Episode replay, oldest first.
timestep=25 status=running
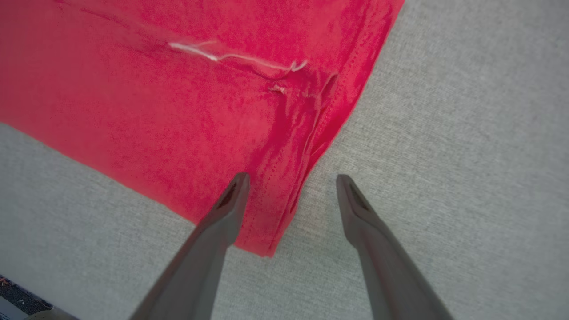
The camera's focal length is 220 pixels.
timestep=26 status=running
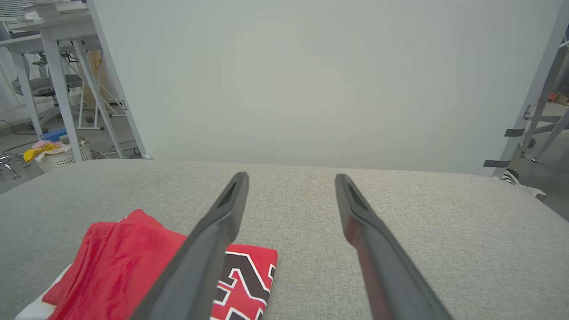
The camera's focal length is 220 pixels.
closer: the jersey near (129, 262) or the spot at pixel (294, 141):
jersey near (129, 262)
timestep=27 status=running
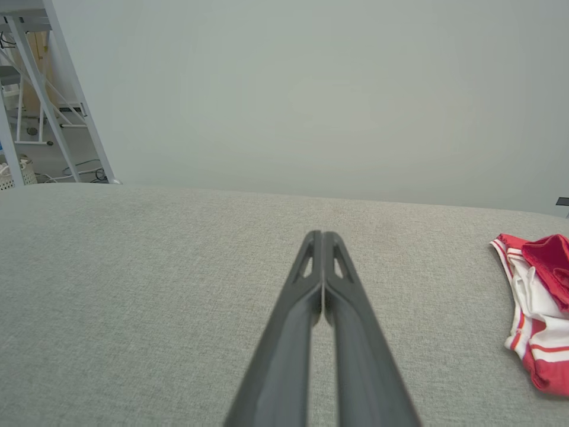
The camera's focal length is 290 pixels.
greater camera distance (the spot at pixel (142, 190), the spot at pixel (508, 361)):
spot at pixel (142, 190)
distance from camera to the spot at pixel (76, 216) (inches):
17.5
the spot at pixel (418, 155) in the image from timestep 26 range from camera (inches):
24.5
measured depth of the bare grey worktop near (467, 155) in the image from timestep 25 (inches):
4.7
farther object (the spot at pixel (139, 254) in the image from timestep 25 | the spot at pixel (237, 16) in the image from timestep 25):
spot at pixel (139, 254) in the image from timestep 25
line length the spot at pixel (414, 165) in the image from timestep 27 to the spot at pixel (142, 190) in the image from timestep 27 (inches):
21.6
